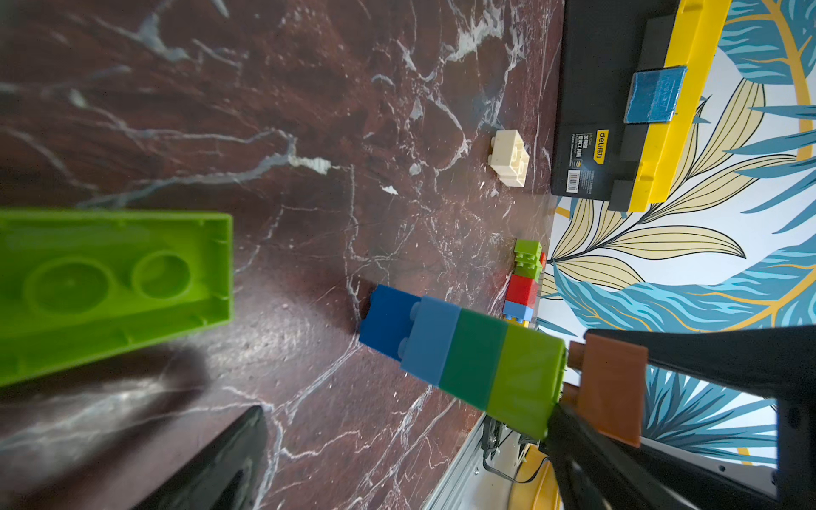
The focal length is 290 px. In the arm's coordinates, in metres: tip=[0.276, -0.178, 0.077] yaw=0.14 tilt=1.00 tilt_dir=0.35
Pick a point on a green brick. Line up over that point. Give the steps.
Green brick: pixel (480, 333)
Spot straight below the gripper: (293, 351)
Error right in the image ≈ 0.032 m
Error up in the image ≈ 0.016 m
Image right, in the arm's axes = (cos(yaw), sin(yaw)) = (cos(0.14), sin(0.14)) = (0.990, 0.140)
Image up, in the arm's axes = (-sin(yaw), cos(yaw)) = (-0.140, 0.990)
Move = error right × image right + error up × image up = 0.032 × (0.990, 0.140) + 0.016 × (-0.140, 0.990) = (0.029, 0.020) m
Goal = tip + move = (0.276, -0.178) + (0.029, 0.020) = (0.305, -0.158) m
Length of the move = √(0.029² + 0.020²) = 0.035 m
Lined up before the move (within 0.02 m)? 0.035 ≥ 0.02, so no
